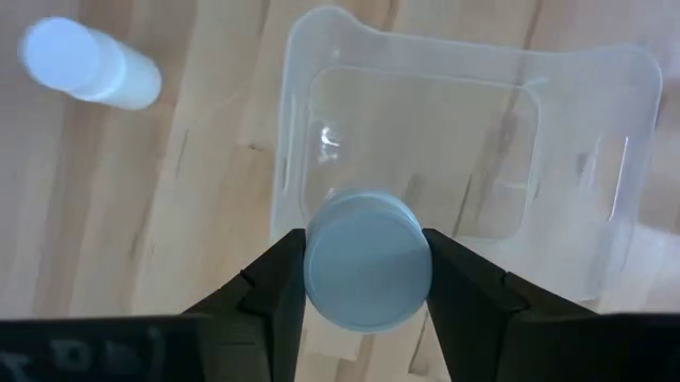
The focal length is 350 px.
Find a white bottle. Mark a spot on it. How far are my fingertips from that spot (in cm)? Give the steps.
Where the fingertips would meet: pixel (370, 250), depth ≈ 10.9 cm
White bottle: pixel (83, 64), depth ≈ 17.4 cm
Forward = object depth - fingertip depth = 17.4 - 10.9 = 6.5 cm
Right of the fingertips ≈ -13.9 cm
Down from the fingertips ≈ -8.3 cm
Total distance = √(forward² + right² + down²) = √(6.5² + (-13.9)² + (-8.3)²) = 17.4 cm
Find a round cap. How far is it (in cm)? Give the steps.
Pixel: (367, 254)
Opposite edges: (305, 262), (430, 262)
Size in the image = 430 - 305 = 125 px
True size ≈ 3.3 cm
Depth = focal length · true size / size in the image = 350 · 3.3 / 125 = 9.2 cm
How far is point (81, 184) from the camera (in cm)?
24.7
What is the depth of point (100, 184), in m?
0.25
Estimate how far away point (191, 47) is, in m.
0.24
